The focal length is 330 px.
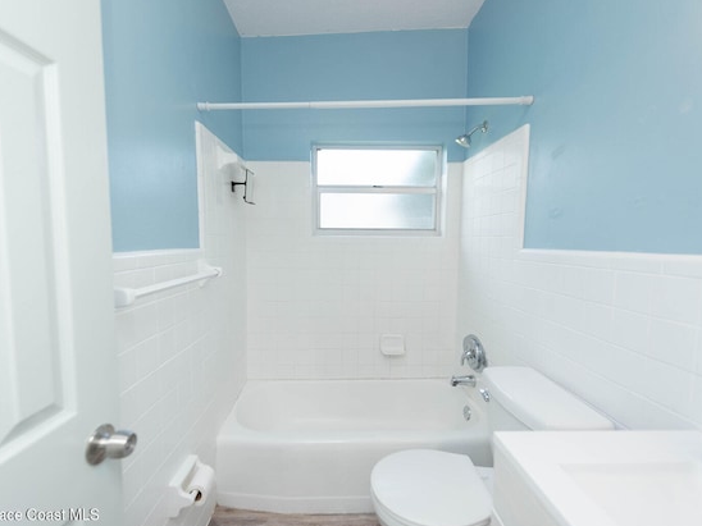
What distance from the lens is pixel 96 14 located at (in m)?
0.61

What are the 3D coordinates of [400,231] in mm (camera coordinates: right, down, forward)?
(340, -222, 2311)

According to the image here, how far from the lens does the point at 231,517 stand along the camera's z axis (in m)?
1.55

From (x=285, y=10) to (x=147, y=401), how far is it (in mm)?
2119

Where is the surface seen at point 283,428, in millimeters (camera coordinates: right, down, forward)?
(-449, 1093, 2133)

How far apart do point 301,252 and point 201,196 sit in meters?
0.88

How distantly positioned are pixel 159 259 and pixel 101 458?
0.63 metres

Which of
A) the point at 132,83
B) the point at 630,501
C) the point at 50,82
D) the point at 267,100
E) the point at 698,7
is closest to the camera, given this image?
the point at 50,82

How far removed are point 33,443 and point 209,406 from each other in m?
1.17

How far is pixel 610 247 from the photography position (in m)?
1.00

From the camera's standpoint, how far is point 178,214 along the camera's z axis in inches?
48.7

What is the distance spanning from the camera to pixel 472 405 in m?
1.88

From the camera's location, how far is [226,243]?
5.82 ft

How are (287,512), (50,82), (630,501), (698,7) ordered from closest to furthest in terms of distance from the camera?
(50,82), (630,501), (698,7), (287,512)

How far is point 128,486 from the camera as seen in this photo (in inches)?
36.2

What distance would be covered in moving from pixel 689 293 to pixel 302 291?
1.84m

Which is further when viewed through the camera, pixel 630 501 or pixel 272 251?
pixel 272 251

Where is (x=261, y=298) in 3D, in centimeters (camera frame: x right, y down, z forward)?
(-62, 25, 223)

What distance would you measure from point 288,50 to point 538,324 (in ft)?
7.05

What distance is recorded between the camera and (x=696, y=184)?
0.78 metres

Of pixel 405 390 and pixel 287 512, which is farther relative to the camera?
pixel 405 390

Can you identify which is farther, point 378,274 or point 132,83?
point 378,274

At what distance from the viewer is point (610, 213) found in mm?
1007
